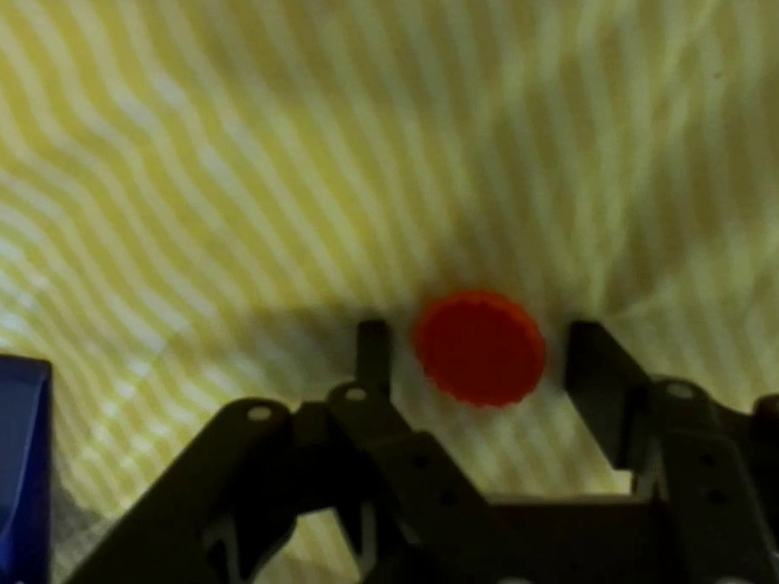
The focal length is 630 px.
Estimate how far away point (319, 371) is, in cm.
15.8
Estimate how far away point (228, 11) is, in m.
0.120
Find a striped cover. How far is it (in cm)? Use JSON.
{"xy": [170, 166], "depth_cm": 13.5}
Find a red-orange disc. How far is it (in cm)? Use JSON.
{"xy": [477, 333], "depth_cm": 14.6}
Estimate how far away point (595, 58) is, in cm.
12.4
